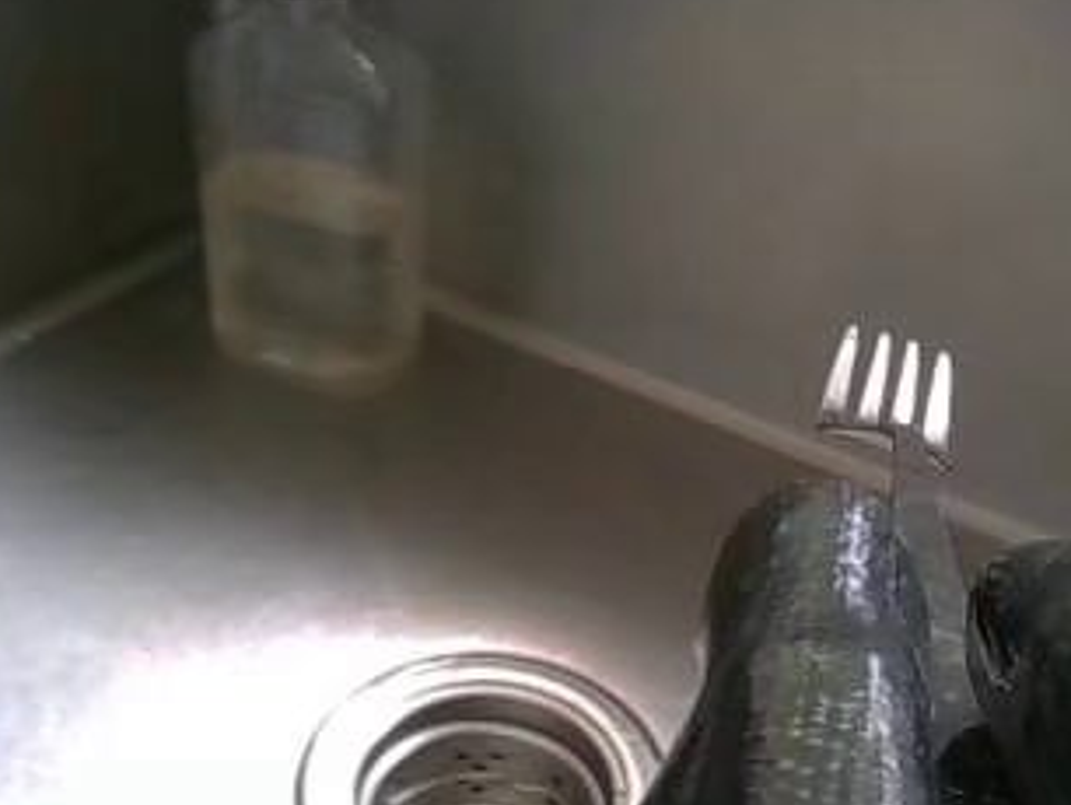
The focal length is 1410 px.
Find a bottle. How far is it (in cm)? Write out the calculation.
Position in the image: (306, 96)
Endpoints: (197, 154), (425, 154)
Span in pixels = 425 - 197 = 228 px
True span ~ 8.0 cm
Depth = focal length * true span / span in pixels = 1410 * 8.0 / 228 = 49.5 cm
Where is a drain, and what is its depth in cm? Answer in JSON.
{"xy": [470, 782], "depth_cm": 43.6}
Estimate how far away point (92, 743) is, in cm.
40.2
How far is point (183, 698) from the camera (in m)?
0.422
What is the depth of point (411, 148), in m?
0.498
